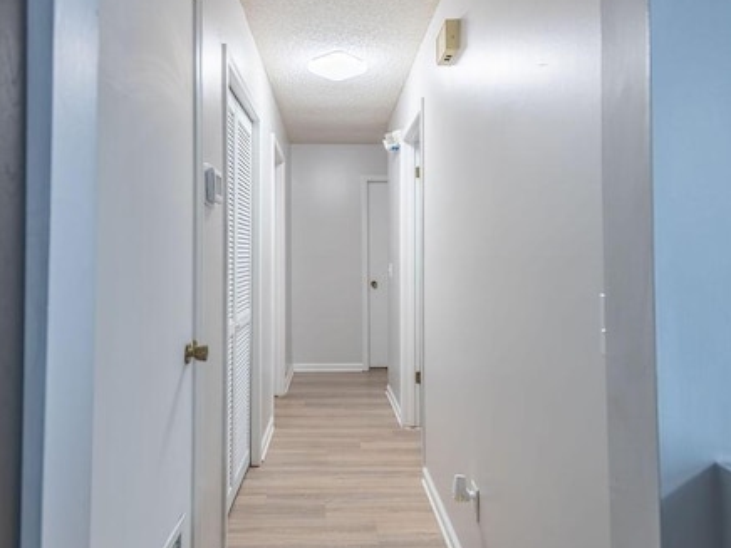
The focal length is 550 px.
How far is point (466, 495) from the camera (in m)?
1.975
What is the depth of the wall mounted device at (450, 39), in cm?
212.7
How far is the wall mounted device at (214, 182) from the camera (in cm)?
184.0
